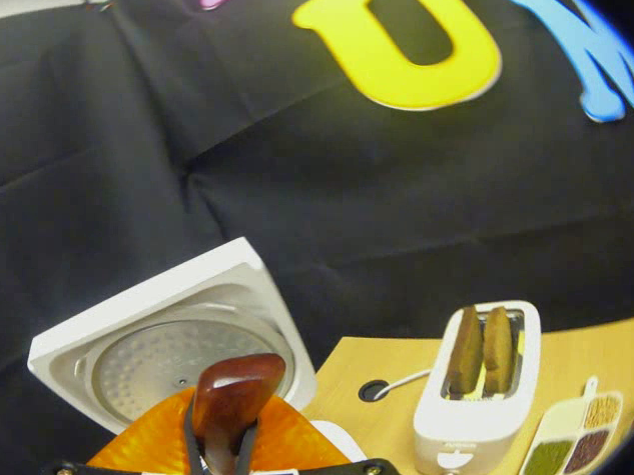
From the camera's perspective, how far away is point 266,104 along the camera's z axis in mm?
563

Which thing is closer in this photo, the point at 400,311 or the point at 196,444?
the point at 196,444

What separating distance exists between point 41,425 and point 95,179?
0.77 metres

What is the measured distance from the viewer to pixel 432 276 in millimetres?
569

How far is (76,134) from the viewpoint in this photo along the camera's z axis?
61.7 cm

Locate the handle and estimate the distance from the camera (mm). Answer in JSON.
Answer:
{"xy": [229, 410], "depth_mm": 90}

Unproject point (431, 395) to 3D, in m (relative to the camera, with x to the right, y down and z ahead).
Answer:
(0.125, 0.167, 0.270)

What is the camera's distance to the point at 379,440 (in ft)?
1.20

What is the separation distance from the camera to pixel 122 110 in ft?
1.94

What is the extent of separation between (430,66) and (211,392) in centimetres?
54.1

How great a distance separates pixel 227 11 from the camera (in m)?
0.49

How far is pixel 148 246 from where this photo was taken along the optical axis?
691 mm

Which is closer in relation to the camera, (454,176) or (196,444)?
(196,444)

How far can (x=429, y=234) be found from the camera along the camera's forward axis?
54.4 cm

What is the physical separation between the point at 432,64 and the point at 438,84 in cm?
3.8

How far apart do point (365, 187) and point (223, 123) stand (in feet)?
1.02

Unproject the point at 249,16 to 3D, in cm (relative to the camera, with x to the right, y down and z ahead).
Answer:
(-8.6, -50.1, 49.3)
